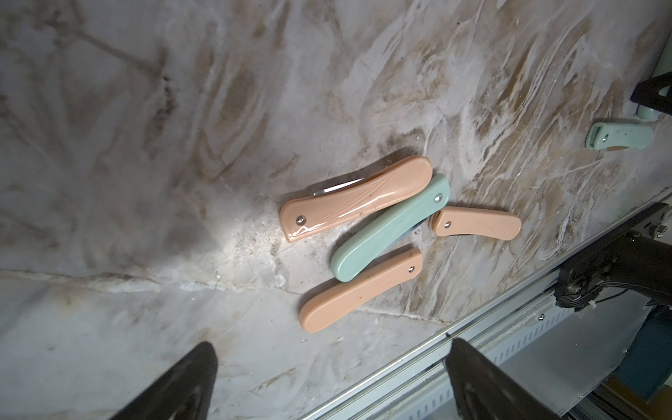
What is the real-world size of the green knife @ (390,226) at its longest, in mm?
96
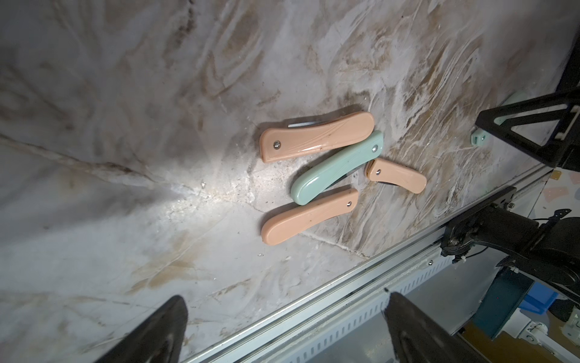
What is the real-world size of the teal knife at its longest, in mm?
97
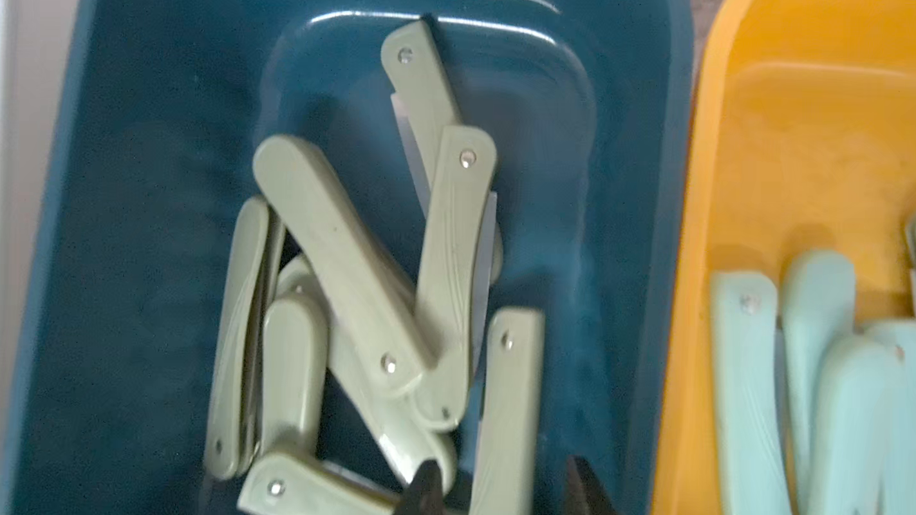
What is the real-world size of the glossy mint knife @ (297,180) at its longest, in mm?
95
